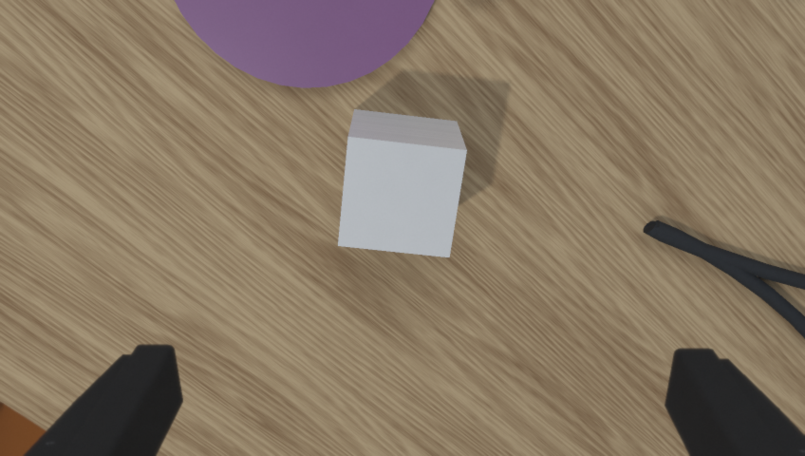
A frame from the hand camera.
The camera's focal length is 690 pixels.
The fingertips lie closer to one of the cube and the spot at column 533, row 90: the cube.
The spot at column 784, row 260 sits 22.8 cm from the gripper's fingertips.
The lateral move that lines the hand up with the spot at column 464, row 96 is 1.6 cm right.
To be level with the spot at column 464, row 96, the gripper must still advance 15.5 cm.
